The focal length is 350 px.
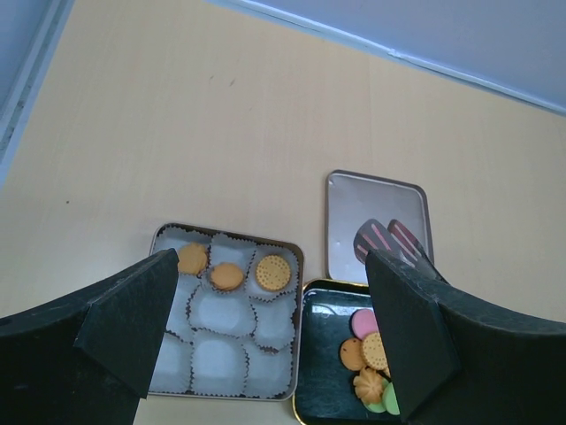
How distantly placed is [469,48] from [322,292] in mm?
591

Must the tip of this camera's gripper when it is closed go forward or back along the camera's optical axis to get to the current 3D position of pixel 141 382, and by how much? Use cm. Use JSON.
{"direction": "back", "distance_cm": 3.6}

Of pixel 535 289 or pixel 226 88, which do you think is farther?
pixel 535 289

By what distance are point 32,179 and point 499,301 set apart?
70.6 centimetres

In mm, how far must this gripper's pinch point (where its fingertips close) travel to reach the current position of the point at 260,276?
302

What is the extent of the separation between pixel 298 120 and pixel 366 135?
0.12 meters

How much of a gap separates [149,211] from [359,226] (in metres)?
0.30

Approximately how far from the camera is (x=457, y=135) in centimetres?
67.3

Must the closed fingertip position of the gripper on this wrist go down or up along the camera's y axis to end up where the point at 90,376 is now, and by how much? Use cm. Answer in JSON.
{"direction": "down", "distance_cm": 2.3}

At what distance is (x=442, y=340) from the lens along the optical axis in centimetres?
8.0

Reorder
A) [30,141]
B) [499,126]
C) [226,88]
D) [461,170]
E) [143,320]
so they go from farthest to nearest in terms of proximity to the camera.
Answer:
[499,126] > [461,170] > [226,88] > [30,141] > [143,320]

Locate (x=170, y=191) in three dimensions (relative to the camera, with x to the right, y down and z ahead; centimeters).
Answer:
(-15.4, -3.4, 46.3)

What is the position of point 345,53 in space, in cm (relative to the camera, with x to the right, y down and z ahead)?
(11.3, -31.0, 65.2)

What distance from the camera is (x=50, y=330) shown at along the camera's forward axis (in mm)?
70

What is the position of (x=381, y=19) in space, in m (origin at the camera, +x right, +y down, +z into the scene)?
(0.181, -0.372, 0.647)

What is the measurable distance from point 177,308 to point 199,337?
1.67 inches

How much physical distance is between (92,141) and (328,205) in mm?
339

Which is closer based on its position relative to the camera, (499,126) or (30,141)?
(30,141)

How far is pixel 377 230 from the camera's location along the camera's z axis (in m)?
0.54

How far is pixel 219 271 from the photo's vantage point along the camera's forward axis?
16.88 inches

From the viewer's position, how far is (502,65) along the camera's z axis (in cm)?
73.0

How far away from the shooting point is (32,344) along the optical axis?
0.213 feet

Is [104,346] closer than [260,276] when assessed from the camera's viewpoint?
Yes

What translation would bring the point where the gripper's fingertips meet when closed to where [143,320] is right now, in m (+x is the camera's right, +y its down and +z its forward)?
(-0.041, 0.018, -0.035)

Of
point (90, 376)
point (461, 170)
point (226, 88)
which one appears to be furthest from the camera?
point (461, 170)

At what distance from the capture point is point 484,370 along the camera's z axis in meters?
0.06

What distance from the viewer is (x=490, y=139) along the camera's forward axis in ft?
2.29
